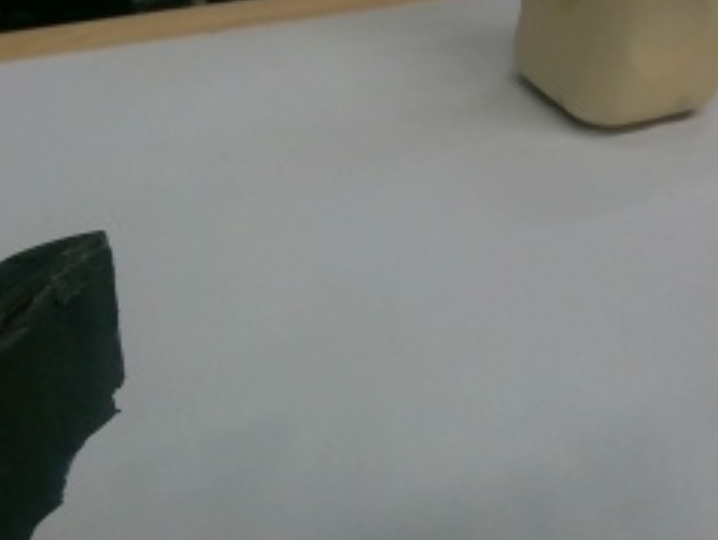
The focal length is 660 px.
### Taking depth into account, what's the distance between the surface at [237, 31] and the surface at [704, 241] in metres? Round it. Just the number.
0.28

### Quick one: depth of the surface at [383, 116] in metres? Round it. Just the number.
0.32

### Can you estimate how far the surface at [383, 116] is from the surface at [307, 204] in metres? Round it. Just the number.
0.08

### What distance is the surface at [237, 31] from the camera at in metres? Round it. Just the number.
0.39

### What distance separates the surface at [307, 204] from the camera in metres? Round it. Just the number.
0.26

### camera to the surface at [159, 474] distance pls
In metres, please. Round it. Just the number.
0.18

